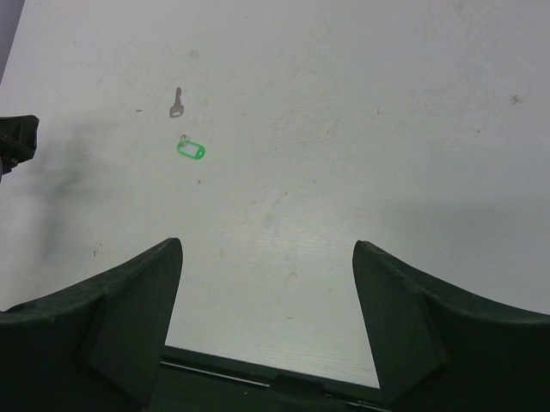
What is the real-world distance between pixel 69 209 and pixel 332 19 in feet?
1.655

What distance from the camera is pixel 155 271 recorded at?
11.6 cm

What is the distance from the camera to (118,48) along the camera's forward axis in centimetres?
61.4

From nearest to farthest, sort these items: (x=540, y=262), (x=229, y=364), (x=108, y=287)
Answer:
(x=108, y=287) → (x=540, y=262) → (x=229, y=364)

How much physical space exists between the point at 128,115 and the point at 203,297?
0.333 m

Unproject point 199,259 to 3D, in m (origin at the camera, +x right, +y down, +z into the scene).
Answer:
(-0.097, 0.073, 0.449)

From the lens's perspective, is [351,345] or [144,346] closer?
[144,346]

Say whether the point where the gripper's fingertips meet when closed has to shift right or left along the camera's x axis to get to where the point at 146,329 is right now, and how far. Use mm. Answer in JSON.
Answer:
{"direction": "left", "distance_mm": 38}

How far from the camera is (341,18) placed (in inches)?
18.37

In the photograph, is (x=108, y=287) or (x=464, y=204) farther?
(x=464, y=204)

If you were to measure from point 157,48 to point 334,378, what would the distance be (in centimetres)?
57.2

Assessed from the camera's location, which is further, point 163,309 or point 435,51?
point 435,51

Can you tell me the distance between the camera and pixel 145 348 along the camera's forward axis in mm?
107

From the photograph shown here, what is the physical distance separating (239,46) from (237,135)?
0.150 meters

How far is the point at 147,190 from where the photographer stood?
50.8 centimetres

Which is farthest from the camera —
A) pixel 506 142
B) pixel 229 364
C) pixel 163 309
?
pixel 229 364

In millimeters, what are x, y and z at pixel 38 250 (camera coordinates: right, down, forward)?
(-390, 75, 555)

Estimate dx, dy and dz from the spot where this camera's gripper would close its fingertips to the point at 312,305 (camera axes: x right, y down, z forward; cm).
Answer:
(4.8, 9.7, 23.6)

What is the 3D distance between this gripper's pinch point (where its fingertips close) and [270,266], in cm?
27.0

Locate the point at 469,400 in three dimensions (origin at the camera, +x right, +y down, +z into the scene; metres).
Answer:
(0.040, 0.040, 0.069)

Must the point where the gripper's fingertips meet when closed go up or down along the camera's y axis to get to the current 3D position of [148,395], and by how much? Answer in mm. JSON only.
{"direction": "down", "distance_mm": 44}

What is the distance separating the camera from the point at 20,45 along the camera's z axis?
2.384ft

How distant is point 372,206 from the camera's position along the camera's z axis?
1.280ft

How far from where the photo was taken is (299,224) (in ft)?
1.359

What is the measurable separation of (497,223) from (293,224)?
0.218 m

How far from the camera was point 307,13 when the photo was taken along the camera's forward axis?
1.604 ft

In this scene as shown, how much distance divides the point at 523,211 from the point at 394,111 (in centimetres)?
17.5
